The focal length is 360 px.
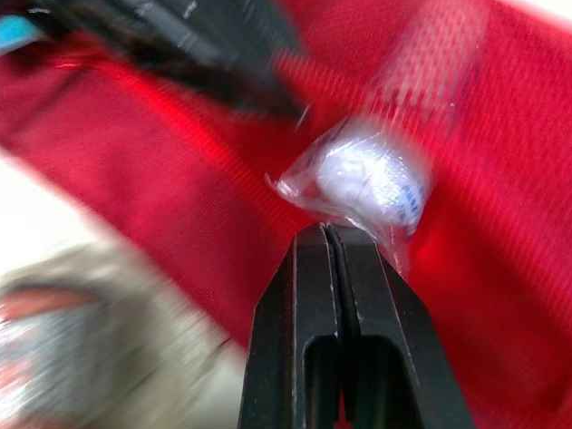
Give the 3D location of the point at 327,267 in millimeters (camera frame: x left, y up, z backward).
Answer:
(-8, -10, -67)

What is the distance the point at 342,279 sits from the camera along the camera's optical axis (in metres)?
0.067

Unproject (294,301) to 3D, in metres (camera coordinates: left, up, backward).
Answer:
(-0.001, -0.015, -0.060)

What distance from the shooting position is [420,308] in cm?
6.3

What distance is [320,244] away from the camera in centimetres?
7.2

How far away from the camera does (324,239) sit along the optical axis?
74 millimetres

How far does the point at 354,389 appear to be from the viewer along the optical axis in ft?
0.197

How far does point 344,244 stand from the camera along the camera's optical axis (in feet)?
0.242

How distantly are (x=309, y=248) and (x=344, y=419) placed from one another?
0.116ft

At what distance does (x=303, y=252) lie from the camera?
0.228 ft

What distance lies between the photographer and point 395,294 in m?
0.064

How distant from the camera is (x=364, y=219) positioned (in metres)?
0.095

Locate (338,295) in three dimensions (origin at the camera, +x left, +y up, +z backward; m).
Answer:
(-0.010, -0.015, -0.064)
